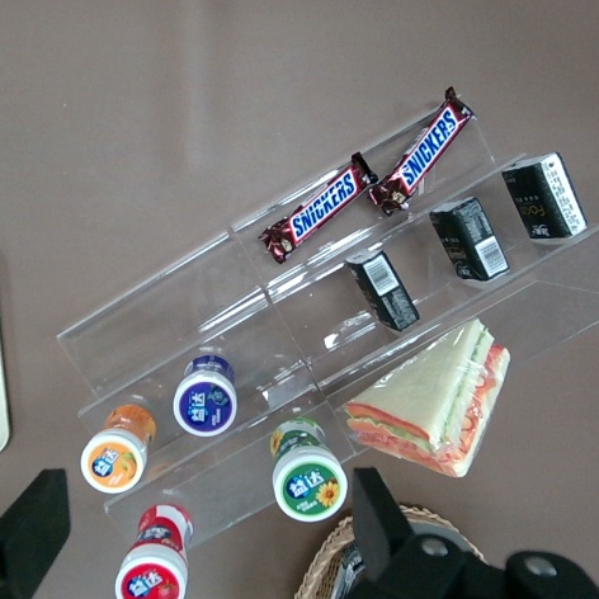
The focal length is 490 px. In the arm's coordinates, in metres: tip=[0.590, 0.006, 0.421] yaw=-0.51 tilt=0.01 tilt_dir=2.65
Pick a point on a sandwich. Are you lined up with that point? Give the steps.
Sandwich: pixel (424, 413)
Spot straight below the gripper: (243, 304)
Error right in the image ≈ 0.136 m
Error up in the image ≈ -0.053 m
Image right, in the arm's axes = (cos(yaw), sin(yaw)) = (cos(-0.51), sin(-0.51)) = (0.873, -0.488)
Image up, in the arm's axes = (-sin(yaw), cos(yaw)) = (0.488, 0.873)
Move = error right * image right + error up * image up = 0.136 * (0.873, -0.488) + (-0.053) * (0.488, 0.873) = (0.093, -0.113) m
Goal = tip + move = (0.590, 0.006) + (0.093, -0.113) = (0.683, -0.107) m
Length of the move = sqrt(0.093^2 + (-0.113)^2) = 0.146 m
Lined up (within 0.02 m)? 0.146 >= 0.02, so no
